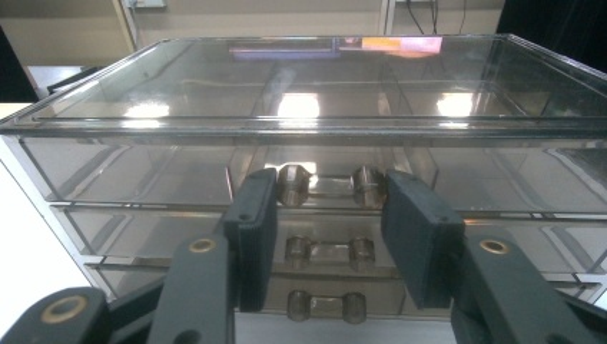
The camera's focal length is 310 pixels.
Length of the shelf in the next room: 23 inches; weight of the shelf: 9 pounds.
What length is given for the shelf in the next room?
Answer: 23 inches
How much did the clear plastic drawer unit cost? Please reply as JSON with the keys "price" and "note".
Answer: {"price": null, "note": "The photo doesn't show what it cost."}
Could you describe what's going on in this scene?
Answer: Two dark gripper fingers reach in from the bottom of the view toward a see-through plastic unit with three stacked drawers. Each drawer has a clear handle in the middle, and bright lights reflect off the glossy top. A beige wall and a few dangling cables can be seen behind it.
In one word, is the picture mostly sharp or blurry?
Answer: Sharp
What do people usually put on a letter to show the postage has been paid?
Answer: A postage stamp
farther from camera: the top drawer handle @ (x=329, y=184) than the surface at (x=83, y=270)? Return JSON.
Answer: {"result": false}
